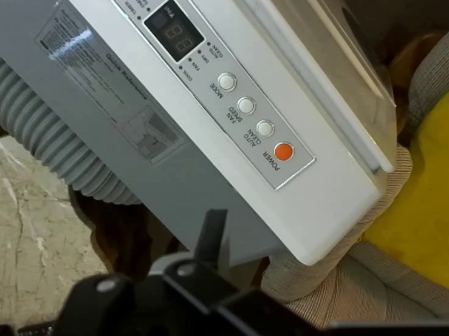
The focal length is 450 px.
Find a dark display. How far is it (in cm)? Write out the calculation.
Position in the image: (172, 28)
Edge pixels: (157, 9), (190, 50)
Size in the image = √((190 - 157)² + (50 - 9)²) = 53 px
Physical size ≈ 4.0 cm
Depth = focal length × physical size / size in the image = 450 × 4.0 / 53 = 34.0 cm
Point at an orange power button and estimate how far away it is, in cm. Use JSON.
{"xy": [283, 150], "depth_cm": 39.0}
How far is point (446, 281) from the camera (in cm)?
78.9
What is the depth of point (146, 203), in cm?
47.9
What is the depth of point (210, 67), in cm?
36.5
